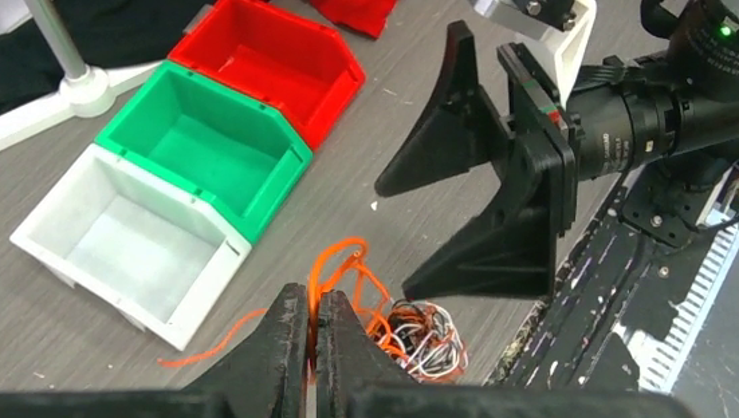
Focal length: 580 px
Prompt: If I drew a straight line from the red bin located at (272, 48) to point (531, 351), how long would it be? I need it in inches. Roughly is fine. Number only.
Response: 17

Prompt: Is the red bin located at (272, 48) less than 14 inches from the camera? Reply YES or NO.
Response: NO.

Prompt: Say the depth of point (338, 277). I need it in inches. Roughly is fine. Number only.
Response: 23

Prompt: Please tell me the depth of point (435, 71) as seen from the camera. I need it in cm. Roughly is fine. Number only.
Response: 71

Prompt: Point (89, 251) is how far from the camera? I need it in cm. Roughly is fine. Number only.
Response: 57

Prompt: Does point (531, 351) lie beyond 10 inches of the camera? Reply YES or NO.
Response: YES.

